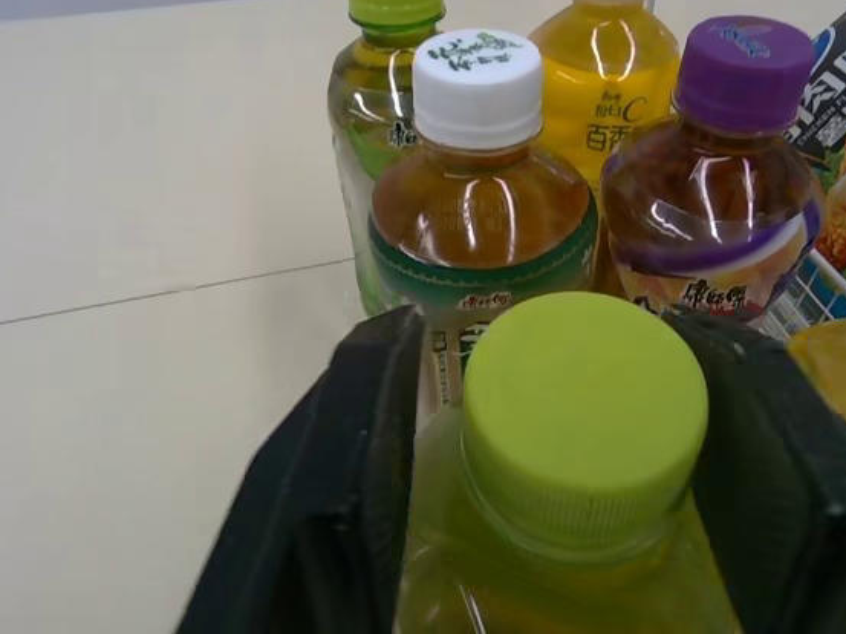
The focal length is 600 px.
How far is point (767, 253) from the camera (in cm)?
15.0
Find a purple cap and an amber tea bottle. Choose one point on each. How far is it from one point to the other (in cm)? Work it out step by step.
Purple cap: at (745, 66), depth ≈ 13.1 cm
Amber tea bottle: at (484, 221), depth ≈ 14.1 cm
Difference in the image plane ≈ 6.6 cm
Depth difference = 14.1 - 13.1 = 1.0 cm
Straight-line distance = √(difference in the image plane² + depth difference²) = √(6.6² + 1.0²) = 6.7 cm
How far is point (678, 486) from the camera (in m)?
0.072
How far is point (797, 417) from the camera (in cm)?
7.0
